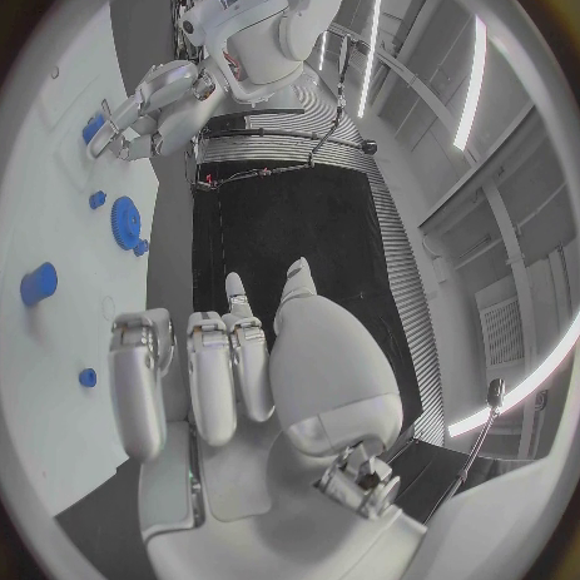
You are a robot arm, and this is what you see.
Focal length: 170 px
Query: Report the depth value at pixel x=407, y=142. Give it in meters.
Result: 2.073
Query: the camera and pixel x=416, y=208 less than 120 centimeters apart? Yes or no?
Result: No
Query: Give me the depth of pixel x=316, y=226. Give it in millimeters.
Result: 1053
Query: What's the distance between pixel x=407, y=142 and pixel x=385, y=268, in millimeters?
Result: 2451
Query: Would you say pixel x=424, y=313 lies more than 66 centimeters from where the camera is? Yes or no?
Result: Yes
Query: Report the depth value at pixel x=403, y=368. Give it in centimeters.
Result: 107.4
